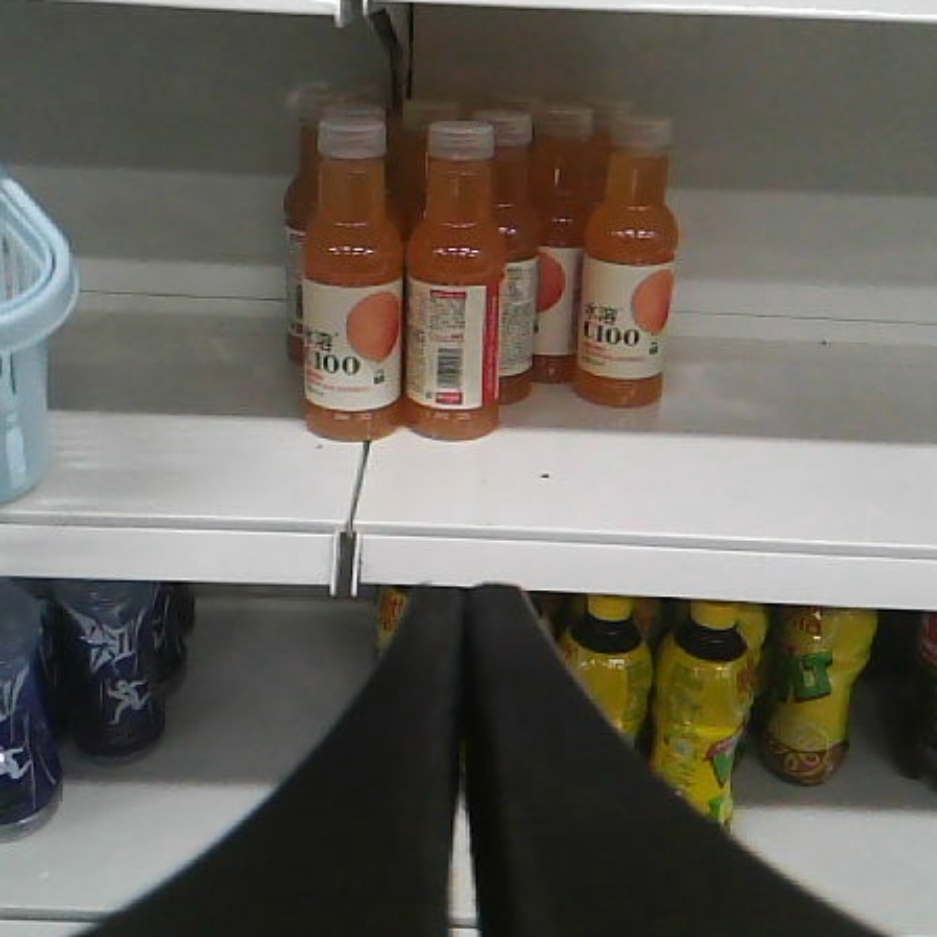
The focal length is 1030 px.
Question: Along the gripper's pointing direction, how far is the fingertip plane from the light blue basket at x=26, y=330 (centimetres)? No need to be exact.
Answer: Depth-wise, along the approach, the light blue basket at x=26, y=330 lies in front of the fingers by 39 centimetres.

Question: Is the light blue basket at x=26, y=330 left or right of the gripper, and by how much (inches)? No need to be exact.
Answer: The lateral move that lines the hand up with the light blue basket at x=26, y=330 is 8 inches left.

